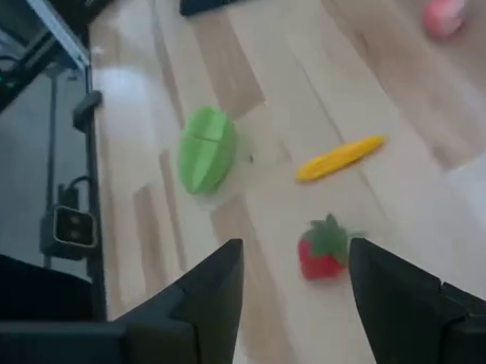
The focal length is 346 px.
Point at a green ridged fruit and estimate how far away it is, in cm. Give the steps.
Position in the image: (204, 148)
Edge pixels: (204, 193), (209, 106)
Size in the image = sqrt((209 - 204)^2 + (193 - 106)^2) = 87 px
Actual size: about 7.7 cm
Distance = focal length * actual size / size in the image = 346 * 7.7 / 87 = 30.6 cm
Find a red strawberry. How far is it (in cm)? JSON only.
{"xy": [323, 254], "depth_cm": 21.2}
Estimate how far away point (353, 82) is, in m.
0.276
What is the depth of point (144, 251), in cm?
33.6
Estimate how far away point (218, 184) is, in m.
0.314
